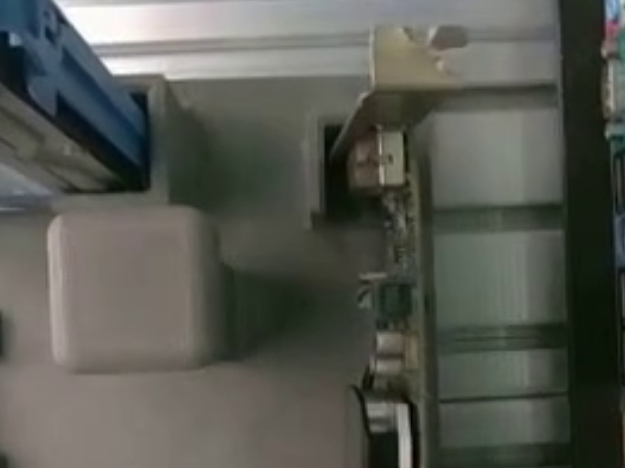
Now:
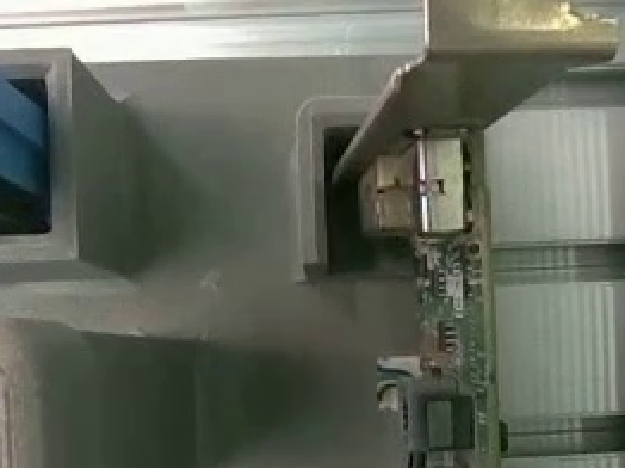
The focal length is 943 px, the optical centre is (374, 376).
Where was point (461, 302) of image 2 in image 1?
[405, 228]
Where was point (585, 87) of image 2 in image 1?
[506, 96]
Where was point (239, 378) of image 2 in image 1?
[266, 295]
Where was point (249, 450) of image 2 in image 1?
[272, 345]
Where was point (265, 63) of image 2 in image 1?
[284, 80]
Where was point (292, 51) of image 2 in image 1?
[302, 71]
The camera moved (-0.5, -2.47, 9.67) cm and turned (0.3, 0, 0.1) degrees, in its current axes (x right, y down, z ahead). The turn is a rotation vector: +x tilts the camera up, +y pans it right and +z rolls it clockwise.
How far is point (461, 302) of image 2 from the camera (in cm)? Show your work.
Match in image 1: (405, 228)
Lens distortion: small
Without the rotation = (405, 228) rotated by (-0.3, 0, -0.1) degrees = (405, 233)
Shift in y = 233 - 302 = -69 px
Pixels from centre = 233 - 376 = -143 px
Depth = (focal length · move down - pixels from centre · move ahead) / shift = (943 · (-2.47) - (-143) · 9.67) / (-69) = (-2329.21 - (-1382.81)) / (-69) = -946.4 / (-69) = 13.7 cm
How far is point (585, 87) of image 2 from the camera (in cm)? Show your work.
Match in image 1: (506, 96)
Lens distortion: small
Without the rotation = (506, 96) rotated by (-0.3, 0, -0.1) degrees = (505, 101)
Shift in x = 505 - 585 = -80 px
Pixels from centre = 505 - 374 = 131 px
Depth = (focal length · move right - pixels from centre · move ahead) / shift = (943 · (-0.5) - 131 · 9.67) / (-80) = (-471.5 - 1266.77) / (-80) = -1738.27 / (-80) = 21.7 cm
